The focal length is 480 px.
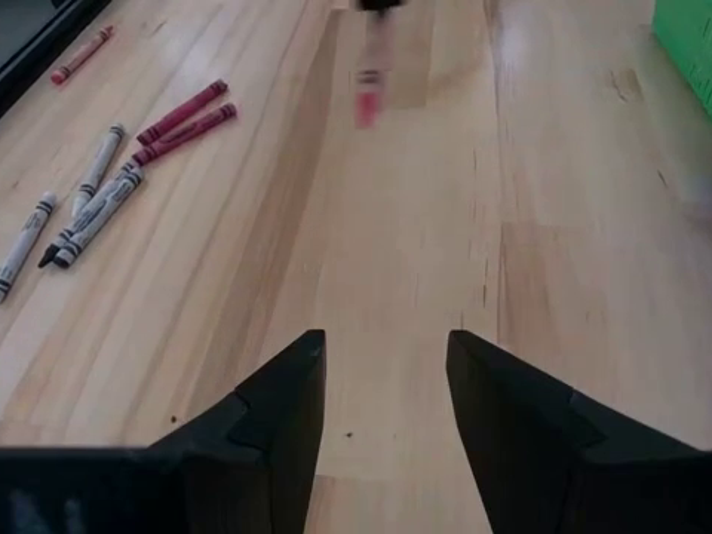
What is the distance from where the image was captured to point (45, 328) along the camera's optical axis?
9.73 inches

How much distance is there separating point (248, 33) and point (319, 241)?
0.26 meters

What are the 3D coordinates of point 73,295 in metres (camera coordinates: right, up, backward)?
(-0.154, -0.016, -0.259)

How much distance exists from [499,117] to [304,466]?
0.937 ft

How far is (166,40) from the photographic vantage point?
1.407 ft

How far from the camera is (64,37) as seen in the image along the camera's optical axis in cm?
44.2

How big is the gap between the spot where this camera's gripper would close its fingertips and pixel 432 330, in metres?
0.12

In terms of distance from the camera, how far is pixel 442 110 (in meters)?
0.32

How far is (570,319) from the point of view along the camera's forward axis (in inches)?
8.62

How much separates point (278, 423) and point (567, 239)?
0.22 meters

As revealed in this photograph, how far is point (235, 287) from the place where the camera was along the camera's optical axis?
0.25 metres

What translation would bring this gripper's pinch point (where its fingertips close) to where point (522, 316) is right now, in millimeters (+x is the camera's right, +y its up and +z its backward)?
(68, -3, -113)

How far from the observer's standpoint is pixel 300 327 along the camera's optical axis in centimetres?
23.2

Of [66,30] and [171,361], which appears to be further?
[66,30]

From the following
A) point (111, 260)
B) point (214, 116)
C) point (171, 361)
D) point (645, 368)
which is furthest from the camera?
point (214, 116)

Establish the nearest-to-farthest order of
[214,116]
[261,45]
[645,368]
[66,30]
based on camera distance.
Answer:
[645,368] → [214,116] → [261,45] → [66,30]

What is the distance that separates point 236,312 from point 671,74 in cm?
32.0

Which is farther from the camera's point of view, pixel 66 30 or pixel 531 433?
pixel 66 30

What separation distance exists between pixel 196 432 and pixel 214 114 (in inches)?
12.51

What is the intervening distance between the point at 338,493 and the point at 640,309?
156mm

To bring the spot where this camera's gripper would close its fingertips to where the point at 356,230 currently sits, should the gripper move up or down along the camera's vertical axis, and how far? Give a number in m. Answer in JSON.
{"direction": "up", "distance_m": 0.040}

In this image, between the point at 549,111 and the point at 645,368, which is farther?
the point at 549,111

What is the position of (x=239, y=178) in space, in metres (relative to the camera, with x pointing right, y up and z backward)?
(-0.074, 0.056, -0.303)

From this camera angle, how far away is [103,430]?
20.9cm

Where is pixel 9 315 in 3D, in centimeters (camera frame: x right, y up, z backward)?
(-18.7, -2.6, -25.5)

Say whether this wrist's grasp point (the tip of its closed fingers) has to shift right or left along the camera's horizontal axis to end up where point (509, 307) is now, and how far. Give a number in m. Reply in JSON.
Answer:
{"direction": "right", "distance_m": 0.063}

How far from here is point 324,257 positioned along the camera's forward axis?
0.26 m
